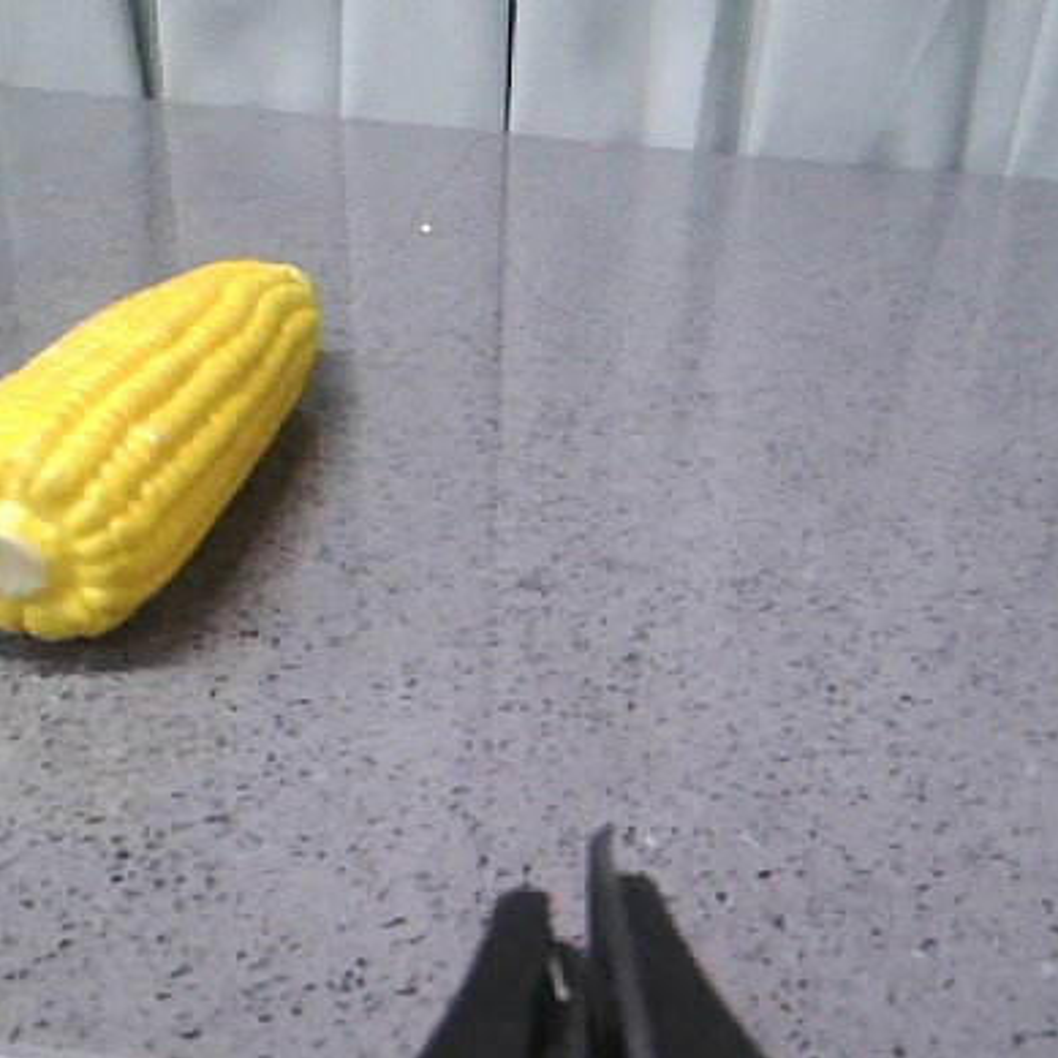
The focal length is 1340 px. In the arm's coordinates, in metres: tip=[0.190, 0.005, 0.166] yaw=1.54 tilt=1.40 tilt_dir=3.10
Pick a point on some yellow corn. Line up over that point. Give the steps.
Yellow corn: at (77, 482)
Going straight down, the gripper lands: below the picture
Offset right in the picture ≈ -0.094 m
Offset up in the picture ≈ 0.149 m
Picture right, in the arm's axes = (cos(yaw), sin(yaw)) = (cos(1.54), sin(1.54)) = (0.031, 1.000)
Picture up, in the arm's axes = (-sin(yaw), cos(yaw)) = (-1.000, 0.031)
Move = offset right × picture right + offset up × picture up = -0.094 × (0.031, 1.000) + 0.149 × (-1.000, 0.031) = (-0.152, -0.089) m
Target = tip + move = (0.190, 0.005) + (-0.152, -0.089) = (0.038, -0.084) m
Length of the move = √((-0.152)² + (-0.089)²) = 0.176 m
Already lined up (within 0.02 m)? 0.176 ≥ 0.02, so no
